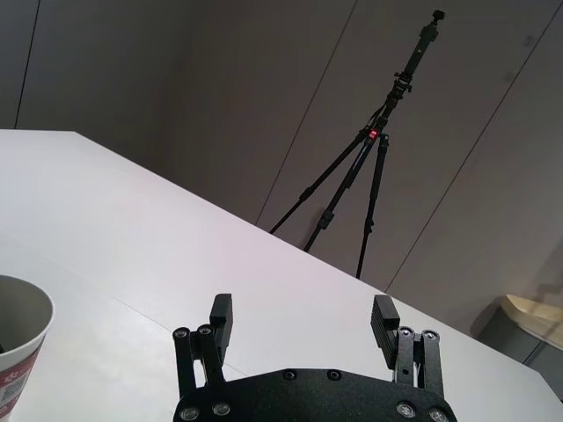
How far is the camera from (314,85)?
3.177 meters

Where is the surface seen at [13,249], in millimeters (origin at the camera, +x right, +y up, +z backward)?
(-423, -57, -536)

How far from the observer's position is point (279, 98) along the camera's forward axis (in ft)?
10.759

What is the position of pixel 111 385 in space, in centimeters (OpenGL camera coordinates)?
(-19.4, -19.5, -38.6)

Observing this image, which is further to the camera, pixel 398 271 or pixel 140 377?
pixel 398 271

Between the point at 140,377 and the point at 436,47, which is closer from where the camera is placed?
the point at 140,377

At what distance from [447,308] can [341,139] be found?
89.49 inches

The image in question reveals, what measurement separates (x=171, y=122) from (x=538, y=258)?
397.8 cm

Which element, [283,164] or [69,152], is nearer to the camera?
[69,152]

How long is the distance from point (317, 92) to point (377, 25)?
0.739 metres

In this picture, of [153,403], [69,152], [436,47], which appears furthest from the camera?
[436,47]

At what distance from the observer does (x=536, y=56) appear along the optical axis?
109.83 inches

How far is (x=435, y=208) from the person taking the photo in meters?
3.444

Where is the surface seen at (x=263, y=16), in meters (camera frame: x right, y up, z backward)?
(-0.176, 1.736, -3.026)

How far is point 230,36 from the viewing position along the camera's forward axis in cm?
312.3

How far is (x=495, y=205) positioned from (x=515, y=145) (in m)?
0.583

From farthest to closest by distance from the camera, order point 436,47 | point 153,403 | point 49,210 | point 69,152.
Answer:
point 436,47, point 69,152, point 49,210, point 153,403

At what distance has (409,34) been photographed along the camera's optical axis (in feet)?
9.472

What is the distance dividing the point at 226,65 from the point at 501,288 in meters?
3.626

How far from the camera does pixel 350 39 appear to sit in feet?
9.777

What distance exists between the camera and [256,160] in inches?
140.75

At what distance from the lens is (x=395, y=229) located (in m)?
3.605

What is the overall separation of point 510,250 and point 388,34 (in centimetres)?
241.3
